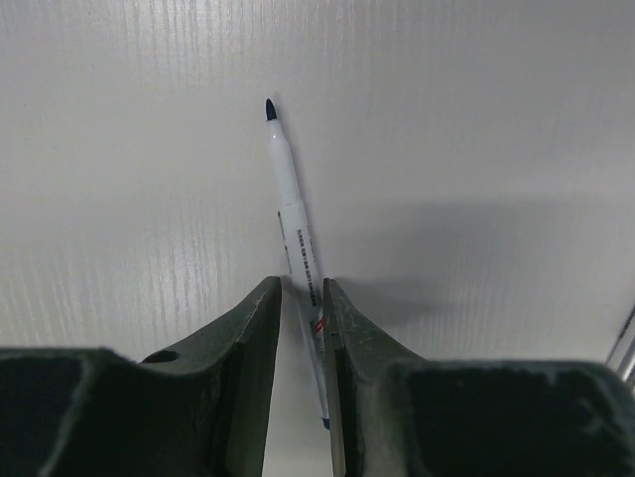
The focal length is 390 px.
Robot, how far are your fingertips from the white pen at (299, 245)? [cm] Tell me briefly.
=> The Euclidean distance from the gripper fingertips to the white pen at (299, 245) is 1.9 cm.
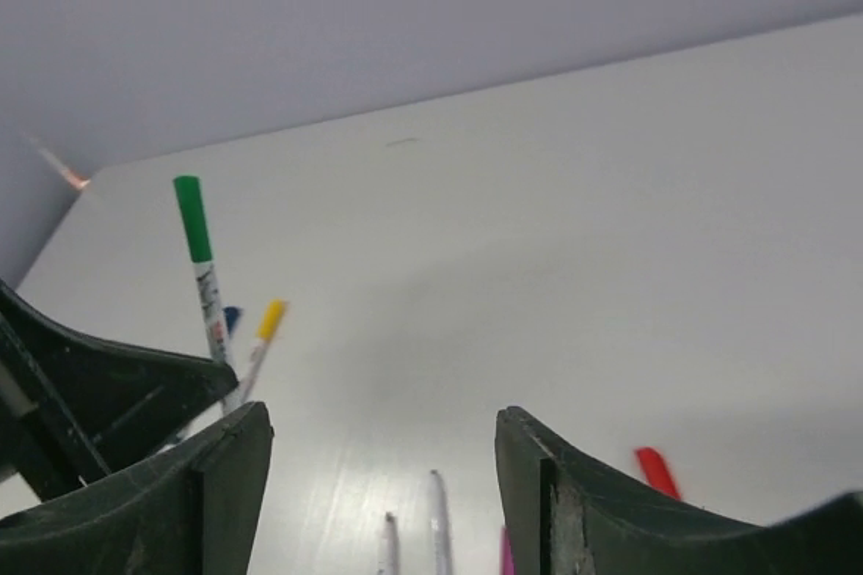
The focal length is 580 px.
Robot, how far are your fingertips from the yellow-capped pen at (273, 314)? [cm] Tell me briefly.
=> The Euclidean distance from the gripper fingertips to the yellow-capped pen at (273, 314) is 39.6 cm.
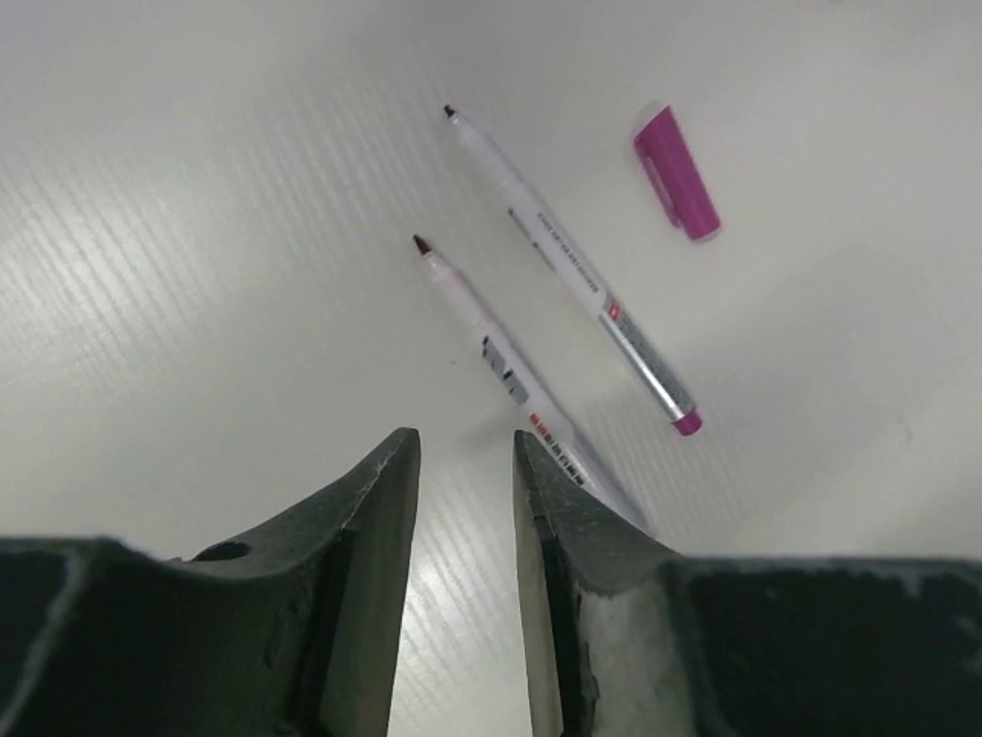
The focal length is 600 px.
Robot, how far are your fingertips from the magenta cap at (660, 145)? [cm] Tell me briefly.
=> The Euclidean distance from the gripper fingertips to the magenta cap at (660, 145) is 11.3 cm.
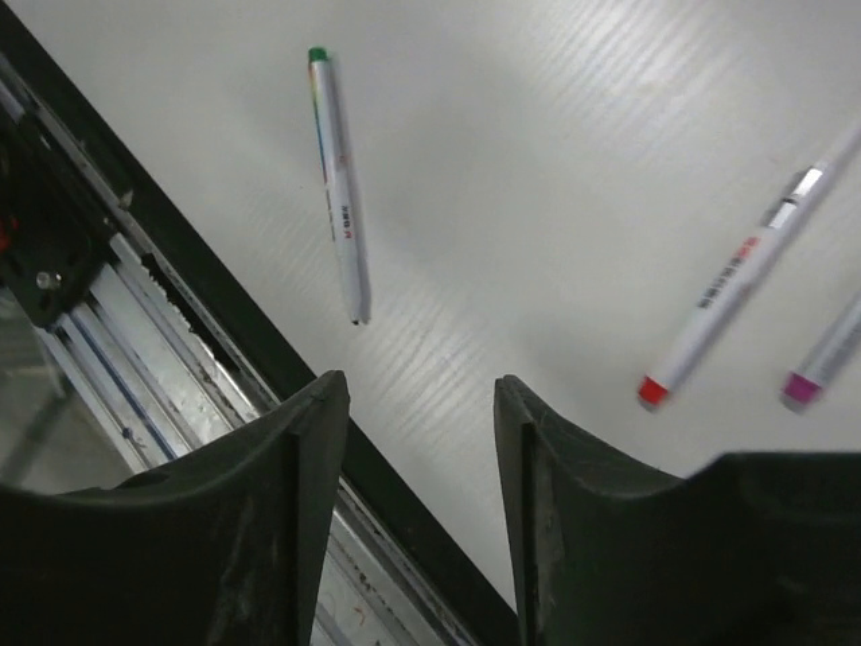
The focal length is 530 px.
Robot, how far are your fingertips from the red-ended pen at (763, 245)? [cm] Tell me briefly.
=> The Euclidean distance from the gripper fingertips to the red-ended pen at (763, 245) is 12.9 cm.
